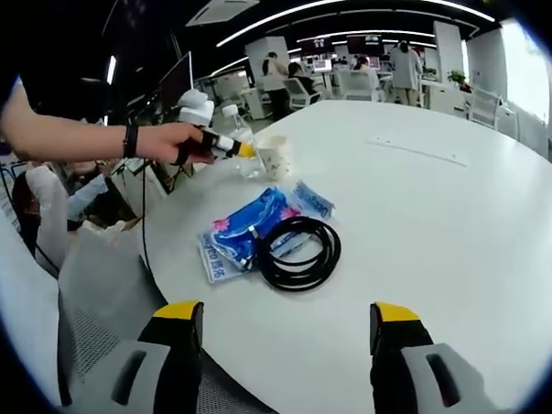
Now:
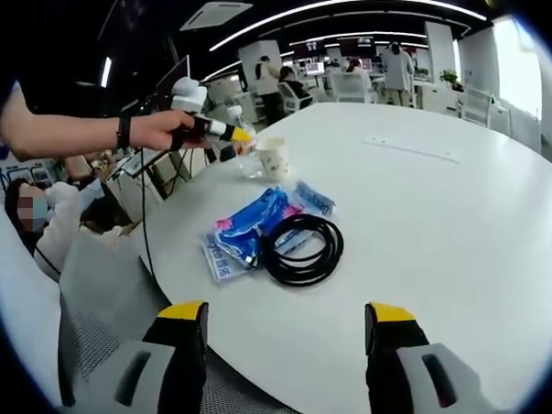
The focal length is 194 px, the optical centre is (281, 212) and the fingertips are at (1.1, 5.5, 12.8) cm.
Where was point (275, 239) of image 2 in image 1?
[271, 242]
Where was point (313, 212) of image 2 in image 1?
[311, 214]
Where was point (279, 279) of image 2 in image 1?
[273, 283]
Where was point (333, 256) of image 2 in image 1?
[330, 261]
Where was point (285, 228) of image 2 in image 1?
[282, 230]
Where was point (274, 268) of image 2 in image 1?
[268, 272]
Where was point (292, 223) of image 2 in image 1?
[289, 225]
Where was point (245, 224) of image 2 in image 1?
[242, 225]
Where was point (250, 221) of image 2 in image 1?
[247, 221]
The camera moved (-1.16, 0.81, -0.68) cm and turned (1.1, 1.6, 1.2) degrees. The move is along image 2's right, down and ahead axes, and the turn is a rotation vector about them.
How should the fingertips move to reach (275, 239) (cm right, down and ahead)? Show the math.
Match in image 1: (271, 242)
Lens distortion: small
Corrected for the turn = (271, 242) rotated by (-1.1, -1.6, -1.2) degrees = (266, 246)
Shift in x = 266 − 275 = -9 px, too small to triangulate
Depth ≈ 26.9 cm
Right of the camera ≈ -1.0 cm
Down from the camera ≈ 3.8 cm
Offset = (right, down, depth) − fingertips = (-1.0, 3.8, 26.9) − (1.1, 5.5, 12.8) = (-2.1, -1.7, 14.1) cm
Between the fingers? no
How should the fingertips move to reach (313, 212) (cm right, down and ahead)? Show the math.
Match in image 1: (311, 214)
Lens distortion: small
Corrected for the turn = (311, 214) rotated by (-1.1, -1.6, -1.2) degrees = (306, 217)
Shift in x = 306 − 313 = -7 px, too small to triangulate
Depth ≈ 30.1 cm
Right of the camera = (x − centre x) × depth / focal length = (313 − 281) × 30.1 / 194 = 5.0 cm
Down from the camera = (y − centre y) × depth / focal length = (212 − 212) × 30.1 / 194 = 0.0 cm
Offset = (right, down, depth) − fingertips = (5.0, 0.0, 30.1) − (1.1, 5.5, 12.8) = (3.9, -5.5, 17.3) cm
Between the fingers? no
